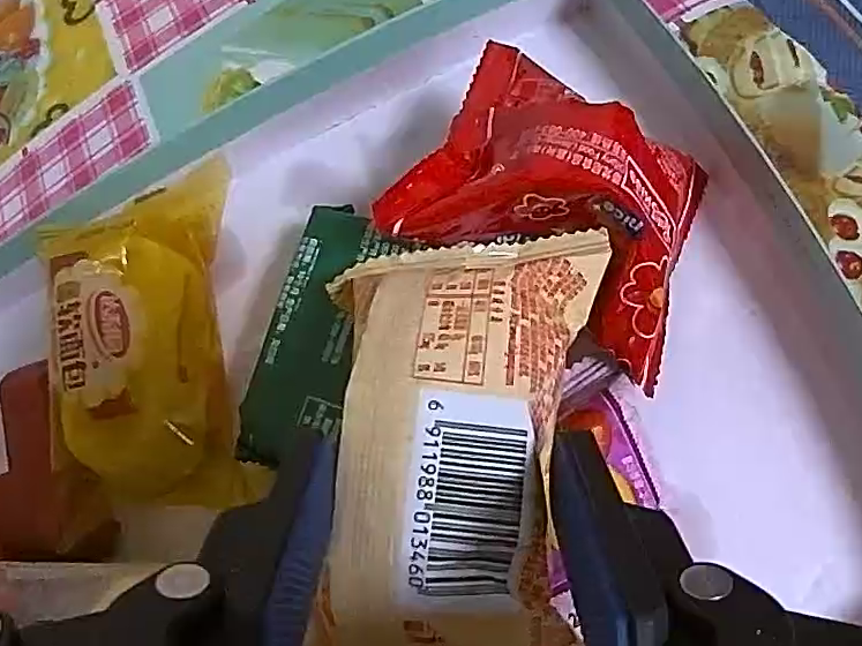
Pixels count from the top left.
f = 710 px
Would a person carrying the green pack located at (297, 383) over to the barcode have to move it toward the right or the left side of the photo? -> right
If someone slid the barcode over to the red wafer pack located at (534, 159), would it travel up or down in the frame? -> up
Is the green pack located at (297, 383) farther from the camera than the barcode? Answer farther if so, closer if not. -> farther
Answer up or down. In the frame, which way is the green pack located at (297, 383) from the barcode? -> up
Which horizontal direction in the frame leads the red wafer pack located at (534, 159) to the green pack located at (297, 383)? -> left
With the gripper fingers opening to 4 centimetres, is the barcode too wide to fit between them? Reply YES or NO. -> NO
